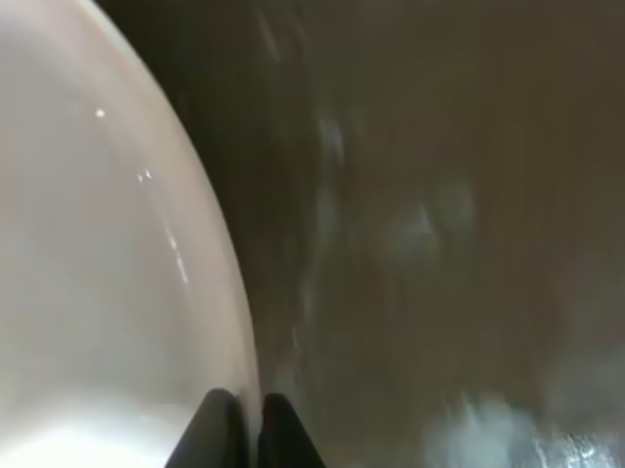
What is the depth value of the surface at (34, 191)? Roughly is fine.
4 in.
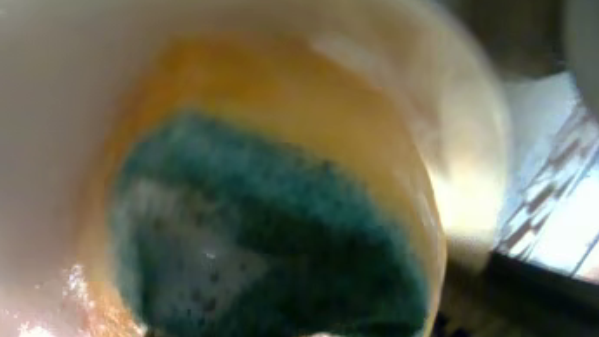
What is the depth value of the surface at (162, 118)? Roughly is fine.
3 in.
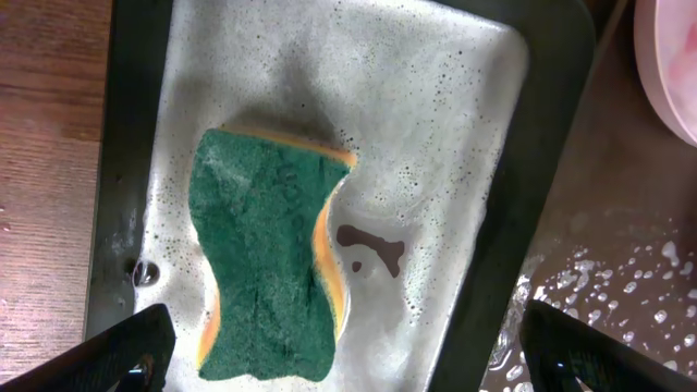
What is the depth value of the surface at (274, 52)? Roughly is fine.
7 in.
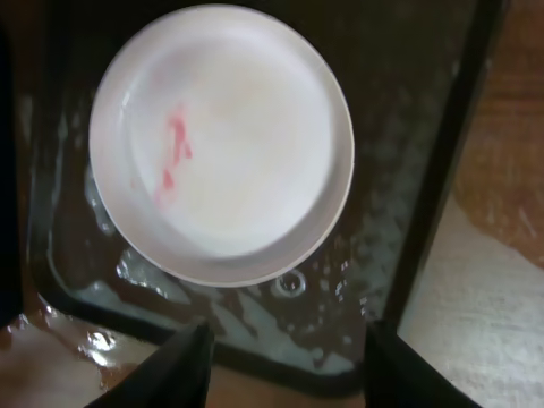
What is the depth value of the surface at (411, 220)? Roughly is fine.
10 in.
